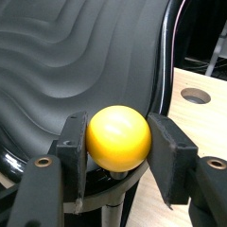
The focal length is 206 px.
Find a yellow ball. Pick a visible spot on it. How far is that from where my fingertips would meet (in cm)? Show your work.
Where the fingertips would meet: at (113, 125), depth ~ 11.2 cm
Yellow ball: at (117, 138), depth ~ 8.0 cm
Forward = object depth - fingertip depth = 8.0 - 11.2 = -3.2 cm
Right of the fingertips ~ -0.1 cm
Down from the fingertips ~ 0.3 cm
Distance = sqrt(forward**2 + right**2 + down**2) = sqrt((-3.2)**2 + (-0.1)**2 + 0.3**2) = 3.2 cm
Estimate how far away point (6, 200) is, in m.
0.062
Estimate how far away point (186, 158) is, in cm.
6.7
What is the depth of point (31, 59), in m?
0.183
